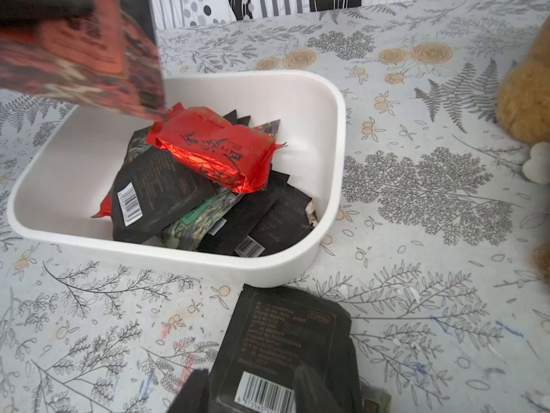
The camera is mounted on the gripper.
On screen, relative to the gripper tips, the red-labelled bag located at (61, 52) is higher.
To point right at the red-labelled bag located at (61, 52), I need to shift 9 cm left and 10 cm up.
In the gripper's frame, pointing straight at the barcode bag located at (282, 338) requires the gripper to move down.
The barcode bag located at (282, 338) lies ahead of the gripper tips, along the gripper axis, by 6 cm.
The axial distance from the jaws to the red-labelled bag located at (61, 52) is 8 cm.
